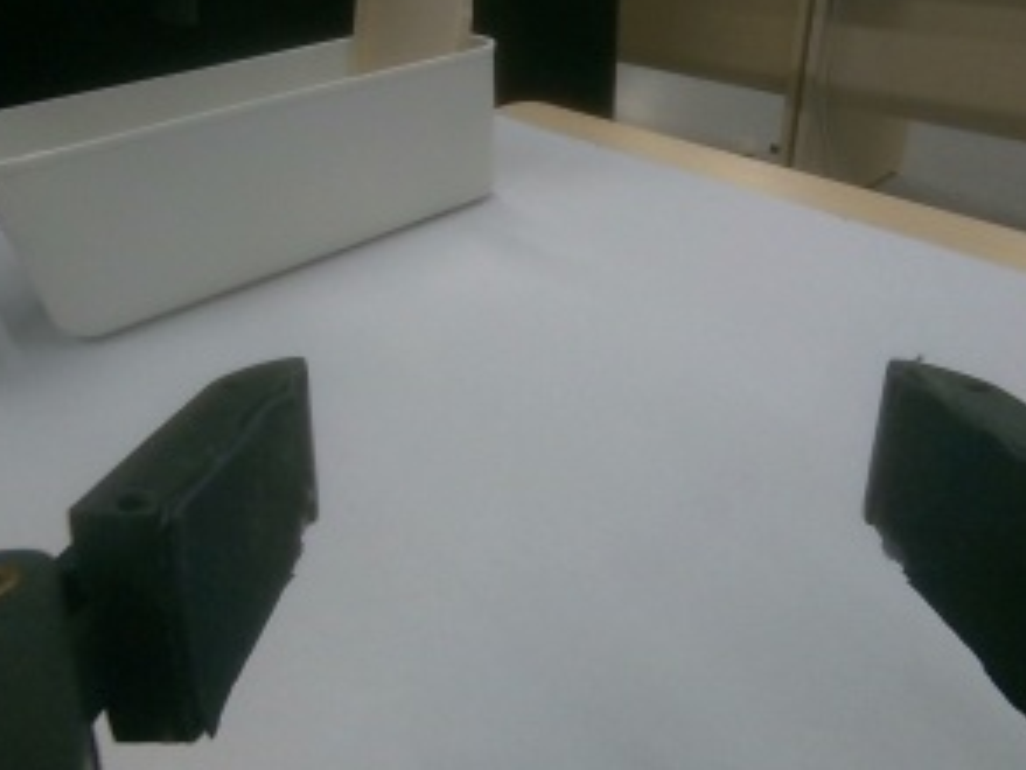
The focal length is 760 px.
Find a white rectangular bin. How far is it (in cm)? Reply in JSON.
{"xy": [173, 183], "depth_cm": 35.8}
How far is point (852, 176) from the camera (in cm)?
202.5
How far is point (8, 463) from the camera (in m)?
0.300
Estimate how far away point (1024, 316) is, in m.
0.337
